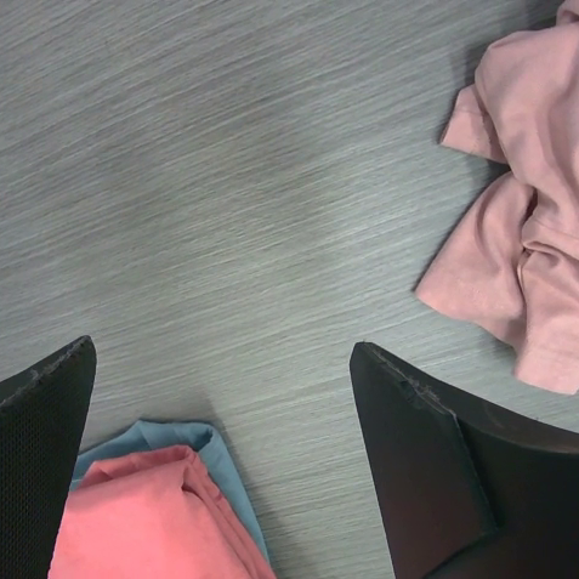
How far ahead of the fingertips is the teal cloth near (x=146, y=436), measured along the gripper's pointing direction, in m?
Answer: 0.063 metres or so.
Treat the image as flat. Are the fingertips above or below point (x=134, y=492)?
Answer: In the image, the fingertips are above point (x=134, y=492).
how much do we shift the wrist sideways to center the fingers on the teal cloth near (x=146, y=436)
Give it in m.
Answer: I'd say 0.065 metres to the left.
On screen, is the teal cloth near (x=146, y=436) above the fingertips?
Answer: No.
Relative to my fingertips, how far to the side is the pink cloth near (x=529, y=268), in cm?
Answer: Should be 17.7 centimetres to the right.
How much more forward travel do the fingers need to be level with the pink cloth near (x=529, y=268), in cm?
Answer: 10.6 centimetres ahead.
